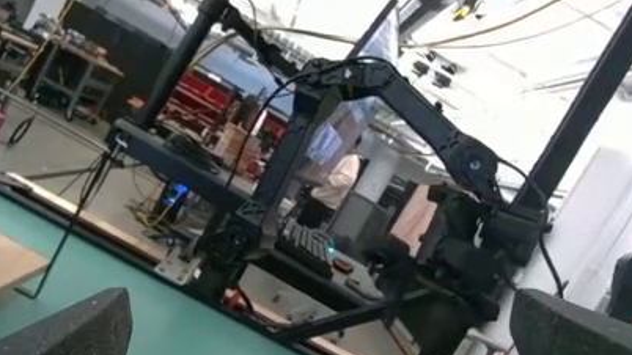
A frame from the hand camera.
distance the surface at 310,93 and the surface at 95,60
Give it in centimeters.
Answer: Estimated: 415.6 cm.
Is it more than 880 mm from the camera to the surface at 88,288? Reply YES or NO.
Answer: NO.
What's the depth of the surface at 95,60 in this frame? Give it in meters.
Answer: It's 4.357 m away.
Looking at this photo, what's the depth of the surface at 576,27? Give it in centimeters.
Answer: Somewhere near 421.3 cm.
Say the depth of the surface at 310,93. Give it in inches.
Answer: That's 30.3 in.
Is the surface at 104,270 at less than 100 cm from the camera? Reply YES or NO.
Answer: YES.
